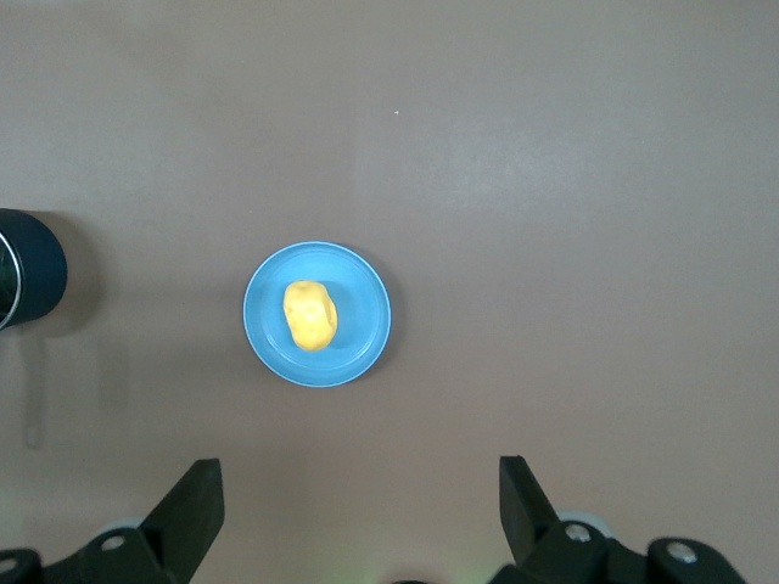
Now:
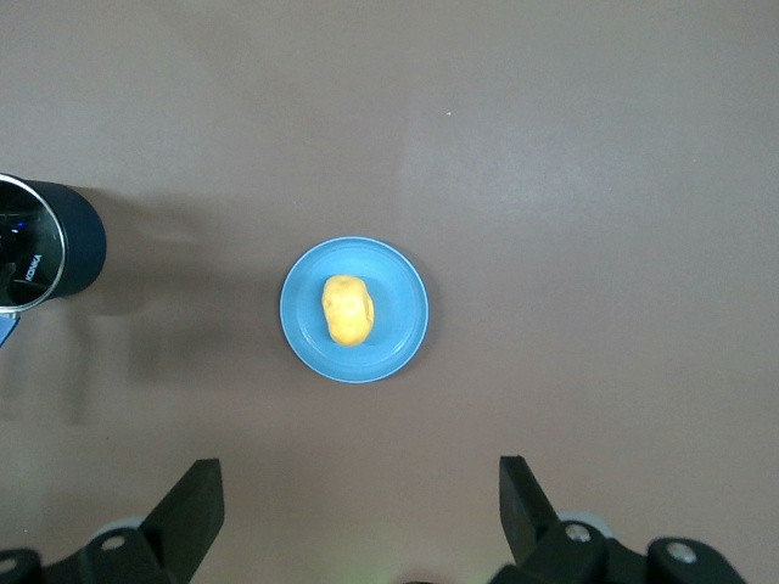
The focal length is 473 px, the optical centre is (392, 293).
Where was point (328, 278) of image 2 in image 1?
[288, 284]
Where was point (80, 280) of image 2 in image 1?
[40, 305]
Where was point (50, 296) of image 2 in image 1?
[9, 323]
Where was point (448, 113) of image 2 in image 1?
[396, 112]
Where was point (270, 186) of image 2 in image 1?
[225, 197]
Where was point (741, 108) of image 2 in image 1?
[685, 88]
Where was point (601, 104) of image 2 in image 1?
[547, 92]
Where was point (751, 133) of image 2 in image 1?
[696, 111]
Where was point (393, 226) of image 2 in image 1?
[350, 228]
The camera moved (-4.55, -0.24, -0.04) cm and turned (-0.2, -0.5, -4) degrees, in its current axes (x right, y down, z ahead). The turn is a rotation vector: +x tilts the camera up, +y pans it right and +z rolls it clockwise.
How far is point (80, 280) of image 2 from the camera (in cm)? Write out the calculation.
Match in image 1: (40, 305)
Lens distortion: small
Without the rotation = (40, 305) rotated by (0.2, 0.5, 4) degrees = (46, 279)
Disparity in x = 46 - 80 = -34 px
Pixels from centre = 46 - 392 = -346 px
Depth = (focal length · move right - pixels from centre · move ahead) / disparity = (473 · (-4.55) - (-346) · (-0.04)) / (-34) = (-2152.15 - 13.84) / (-34) = -2165.99 / (-34) = 63.7 cm
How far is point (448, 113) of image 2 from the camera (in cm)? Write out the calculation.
Match in image 1: (396, 112)
Lens distortion: small
Without the rotation = (396, 112) rotated by (0.2, 0.5, 4) degrees = (413, 111)
Disparity in x = 413 - 448 = -35 px
Pixels from centre = 413 - 392 = 21 px
Depth = (focal length · move right - pixels from centre · move ahead) / disparity = (473 · (-4.55) - 21 · (-0.04)) / (-35) = (-2152.15 - (-0.84)) / (-35) = -2151.31 / (-35) = 61.5 cm
